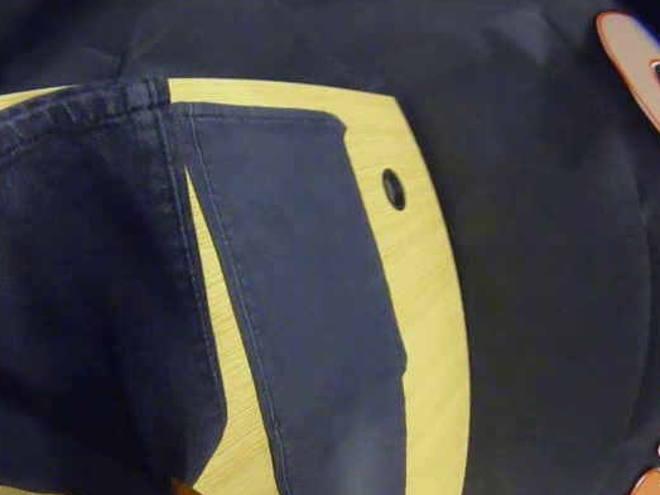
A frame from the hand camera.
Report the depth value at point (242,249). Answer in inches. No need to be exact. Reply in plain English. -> The camera is 12 in from point (242,249).
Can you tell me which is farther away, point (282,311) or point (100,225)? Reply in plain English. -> Point (282,311), by depth.
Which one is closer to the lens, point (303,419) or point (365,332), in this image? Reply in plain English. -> Point (303,419) sits closer.
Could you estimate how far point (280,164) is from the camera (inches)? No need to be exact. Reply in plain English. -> I'd say 14 in.
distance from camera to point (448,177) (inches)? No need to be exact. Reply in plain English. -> The depth is 26 in.
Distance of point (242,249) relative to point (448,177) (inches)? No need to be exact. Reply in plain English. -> roughly 18 in
